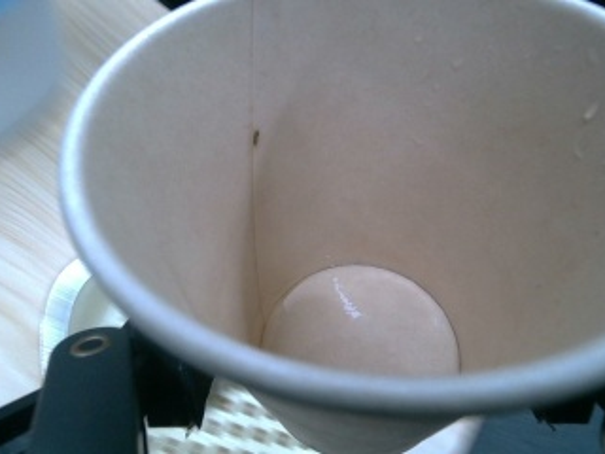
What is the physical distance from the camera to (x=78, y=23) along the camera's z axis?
1.679 feet

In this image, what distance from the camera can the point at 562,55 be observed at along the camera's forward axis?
8.0 centimetres

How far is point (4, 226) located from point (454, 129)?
0.36m

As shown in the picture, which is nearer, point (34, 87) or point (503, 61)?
point (503, 61)

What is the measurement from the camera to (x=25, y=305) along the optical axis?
0.30 m

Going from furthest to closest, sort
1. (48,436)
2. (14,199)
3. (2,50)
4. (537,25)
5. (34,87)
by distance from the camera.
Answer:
(34,87)
(14,199)
(2,50)
(537,25)
(48,436)

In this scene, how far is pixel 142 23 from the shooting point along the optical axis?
545mm

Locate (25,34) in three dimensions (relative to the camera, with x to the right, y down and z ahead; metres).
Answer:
(-0.220, -0.153, 0.332)

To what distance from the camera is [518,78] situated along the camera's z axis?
0.09 metres

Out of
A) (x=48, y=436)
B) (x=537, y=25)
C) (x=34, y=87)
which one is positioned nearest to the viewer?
(x=48, y=436)

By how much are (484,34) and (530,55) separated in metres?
0.01

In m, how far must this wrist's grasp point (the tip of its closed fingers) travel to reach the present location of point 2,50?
0.35

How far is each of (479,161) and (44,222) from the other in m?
0.35

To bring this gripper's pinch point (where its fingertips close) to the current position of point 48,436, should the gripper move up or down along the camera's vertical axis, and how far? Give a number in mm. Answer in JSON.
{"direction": "down", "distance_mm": 19}

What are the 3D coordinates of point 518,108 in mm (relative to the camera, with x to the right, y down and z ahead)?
(49, -27, 91)

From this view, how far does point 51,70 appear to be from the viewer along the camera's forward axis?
1.291 ft

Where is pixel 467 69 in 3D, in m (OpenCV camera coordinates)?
(0.038, -0.036, 0.093)

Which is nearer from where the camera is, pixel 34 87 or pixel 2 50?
pixel 2 50

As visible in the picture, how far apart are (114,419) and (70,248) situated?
1.061 ft

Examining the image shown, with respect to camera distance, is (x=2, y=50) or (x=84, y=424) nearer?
(x=84, y=424)

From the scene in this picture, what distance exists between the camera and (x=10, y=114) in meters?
0.36

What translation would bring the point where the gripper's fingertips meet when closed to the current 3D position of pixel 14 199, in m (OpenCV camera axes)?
(-0.252, -0.029, 0.236)

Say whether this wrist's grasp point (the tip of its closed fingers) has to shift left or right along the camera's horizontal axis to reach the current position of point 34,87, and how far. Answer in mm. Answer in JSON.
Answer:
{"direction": "left", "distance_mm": 252}

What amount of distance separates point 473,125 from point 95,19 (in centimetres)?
57.2

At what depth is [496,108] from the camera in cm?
9.4

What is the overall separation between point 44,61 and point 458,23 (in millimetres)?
408

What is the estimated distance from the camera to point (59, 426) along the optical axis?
0.05 m
